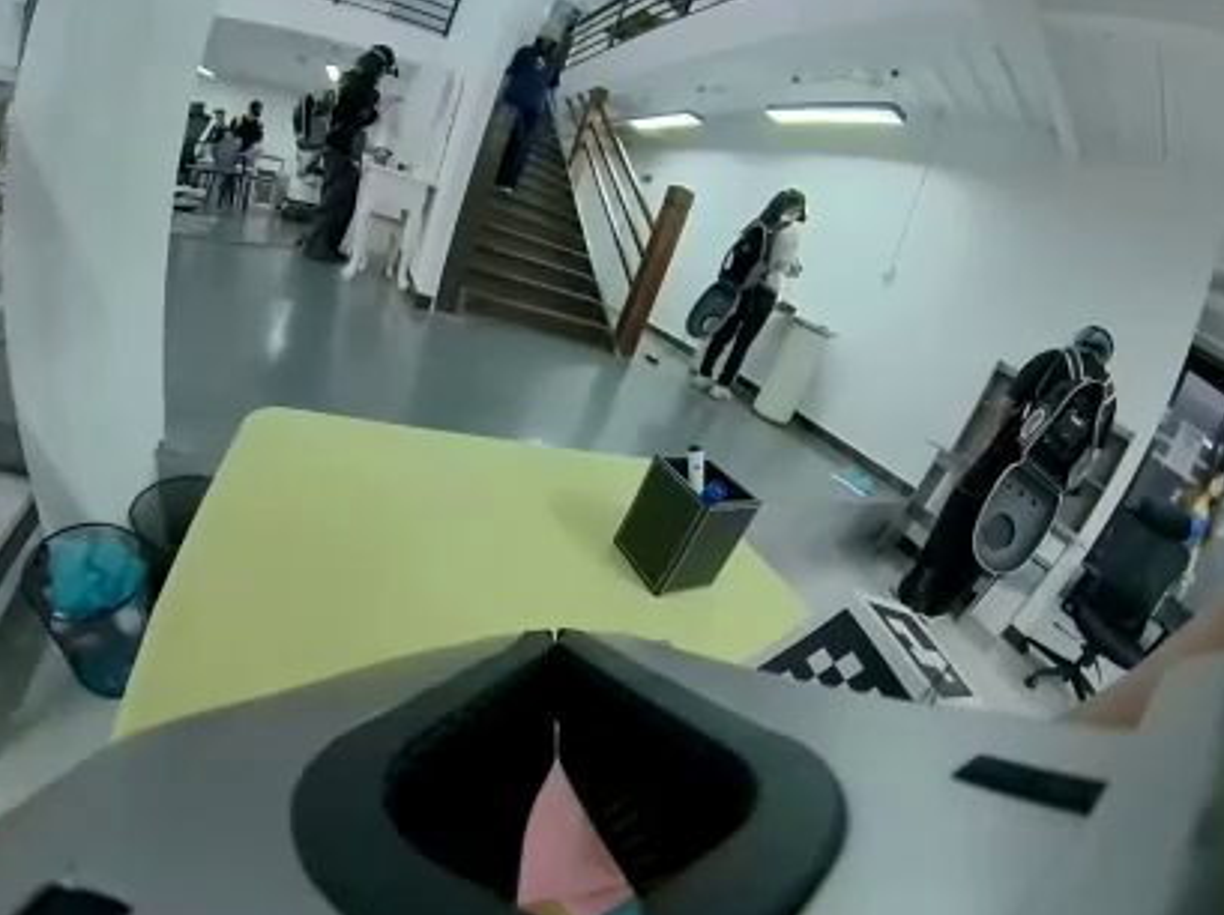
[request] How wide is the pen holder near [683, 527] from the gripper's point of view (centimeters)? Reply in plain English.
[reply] The pen holder near [683, 527] measures 11.2 centimeters across.
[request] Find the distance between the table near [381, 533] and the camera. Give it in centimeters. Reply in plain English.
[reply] The camera sees the table near [381, 533] at a depth of 38.4 centimeters.
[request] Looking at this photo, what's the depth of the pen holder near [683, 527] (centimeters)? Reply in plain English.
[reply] Looking through the camera, the pen holder near [683, 527] is about 40.7 centimeters away.
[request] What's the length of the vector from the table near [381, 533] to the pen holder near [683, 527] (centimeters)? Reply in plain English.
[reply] The table near [381, 533] and the pen holder near [683, 527] sit about 27.6 centimeters from each other.
